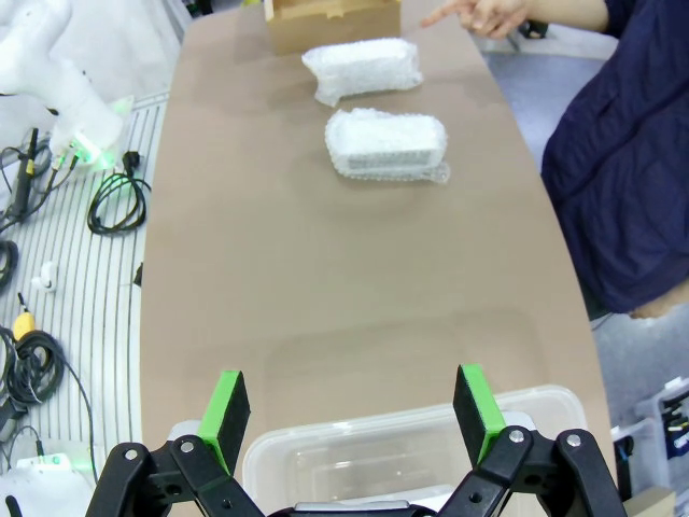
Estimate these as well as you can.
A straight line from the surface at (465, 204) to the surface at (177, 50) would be 198.3 cm long.
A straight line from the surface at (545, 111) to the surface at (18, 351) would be 224.4 cm long.
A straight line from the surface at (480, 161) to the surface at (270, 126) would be 33.2 cm long.
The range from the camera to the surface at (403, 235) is 51.0 cm.
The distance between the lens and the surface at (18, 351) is 57.7 cm.
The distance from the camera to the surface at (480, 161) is 54.6 cm.
